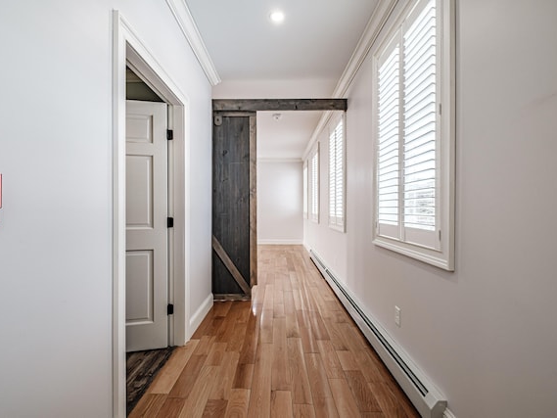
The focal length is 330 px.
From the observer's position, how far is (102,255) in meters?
1.44

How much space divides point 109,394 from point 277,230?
8775mm

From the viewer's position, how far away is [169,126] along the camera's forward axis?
272 cm

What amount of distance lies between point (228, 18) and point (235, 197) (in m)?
2.03

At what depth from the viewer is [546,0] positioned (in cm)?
103

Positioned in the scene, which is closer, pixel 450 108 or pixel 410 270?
pixel 450 108

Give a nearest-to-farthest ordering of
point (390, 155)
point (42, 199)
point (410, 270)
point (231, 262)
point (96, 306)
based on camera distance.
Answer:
point (42, 199), point (96, 306), point (410, 270), point (390, 155), point (231, 262)

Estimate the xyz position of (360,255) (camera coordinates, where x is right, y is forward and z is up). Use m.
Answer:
(0.82, 3.30, -0.46)

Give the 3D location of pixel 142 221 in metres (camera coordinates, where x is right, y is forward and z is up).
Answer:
(-1.12, 2.65, -0.10)

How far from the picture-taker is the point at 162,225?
105 inches

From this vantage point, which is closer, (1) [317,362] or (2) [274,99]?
(1) [317,362]

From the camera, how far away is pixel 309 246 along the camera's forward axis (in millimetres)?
8540

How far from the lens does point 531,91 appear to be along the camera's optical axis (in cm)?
109

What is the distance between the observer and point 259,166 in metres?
10.2

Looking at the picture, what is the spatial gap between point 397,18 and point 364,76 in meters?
0.95

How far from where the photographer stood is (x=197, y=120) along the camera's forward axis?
3.27 m

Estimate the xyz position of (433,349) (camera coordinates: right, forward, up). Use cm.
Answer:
(83, 179, -76)

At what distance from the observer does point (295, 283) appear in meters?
5.03

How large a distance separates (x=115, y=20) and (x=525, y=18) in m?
1.67

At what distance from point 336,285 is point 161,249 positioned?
2469mm

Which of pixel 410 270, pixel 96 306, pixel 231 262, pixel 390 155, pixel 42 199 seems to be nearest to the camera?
pixel 42 199

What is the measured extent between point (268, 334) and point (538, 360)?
222 centimetres

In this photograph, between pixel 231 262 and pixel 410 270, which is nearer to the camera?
pixel 410 270
